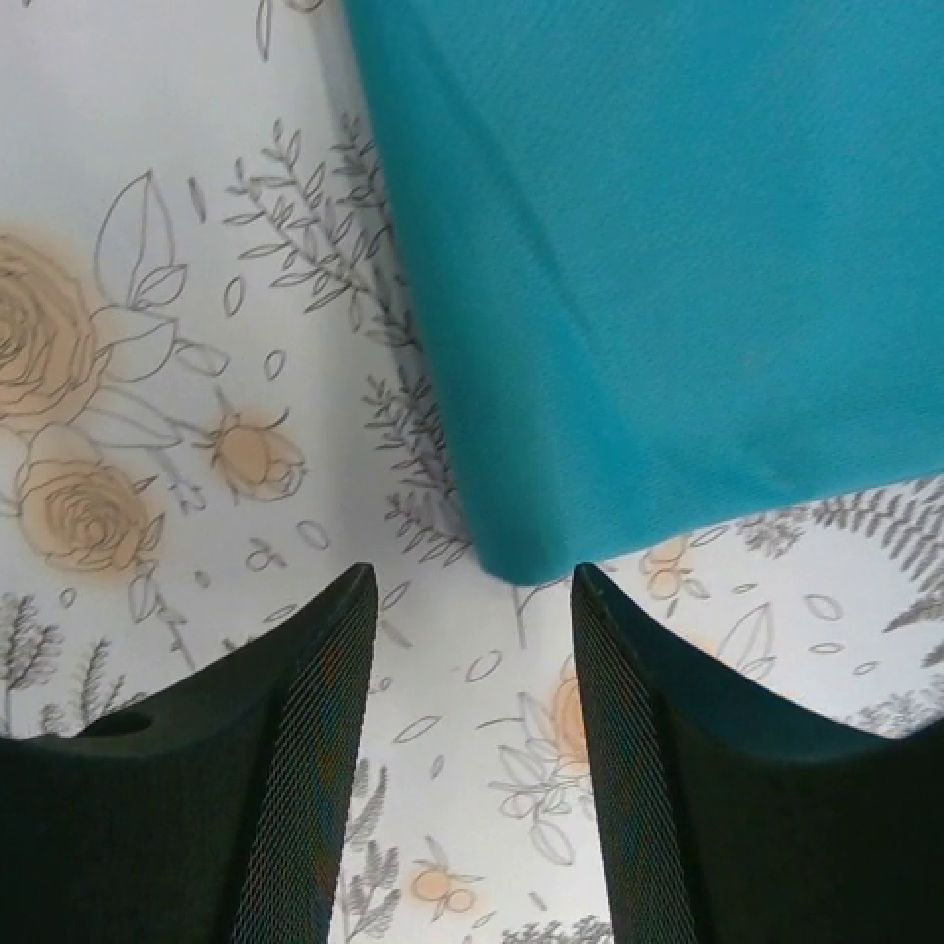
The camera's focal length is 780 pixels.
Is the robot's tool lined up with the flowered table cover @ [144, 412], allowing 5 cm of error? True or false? false
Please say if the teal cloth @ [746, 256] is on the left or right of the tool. right
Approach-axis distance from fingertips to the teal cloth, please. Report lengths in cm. ~5.6 cm
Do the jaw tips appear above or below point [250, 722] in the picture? above
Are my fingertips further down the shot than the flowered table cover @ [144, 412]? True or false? true
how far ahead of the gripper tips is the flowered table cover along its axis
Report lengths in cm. ~3.2 cm
